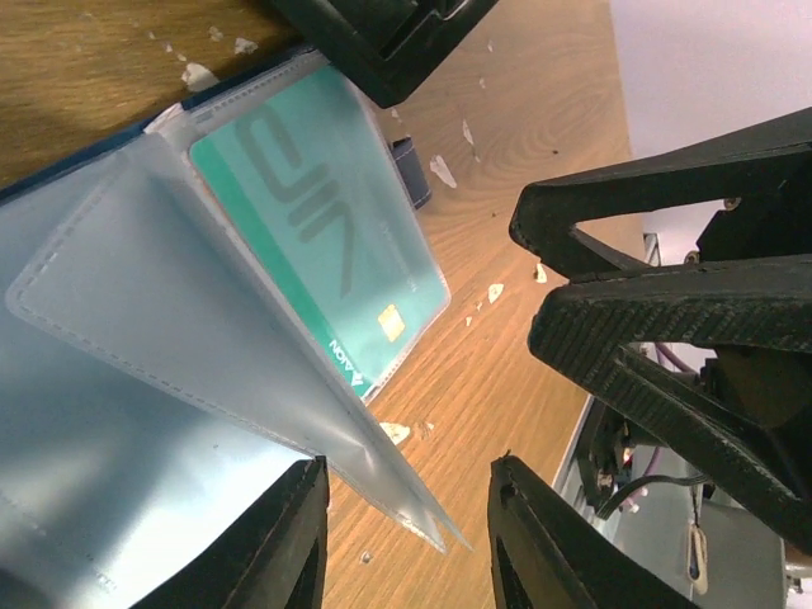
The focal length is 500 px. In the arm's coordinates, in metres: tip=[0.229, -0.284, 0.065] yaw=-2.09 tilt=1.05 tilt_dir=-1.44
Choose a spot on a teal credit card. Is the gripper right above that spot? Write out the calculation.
Teal credit card: at (300, 171)
Going straight down, the gripper lands at: (237, 458)
Error right in the image ≈ 0.008 m
Error up in the image ≈ 0.075 m
Image right, in the arm's axes = (cos(yaw), sin(yaw)) = (cos(-2.09), sin(-2.09)) = (-0.496, -0.868)
Image up, in the arm's axes = (-sin(yaw), cos(yaw)) = (0.868, -0.496)
Move = error right · image right + error up · image up = 0.008 · (-0.496, -0.868) + 0.075 · (0.868, -0.496) = (0.061, -0.044) m
Goal = tip + move = (0.229, -0.284) + (0.061, -0.044) = (0.290, -0.328) m
Distance to move = √(0.061² + (-0.044)²) = 0.075 m
Lined up (within 0.02 m)? 0.075 ≥ 0.02, so no
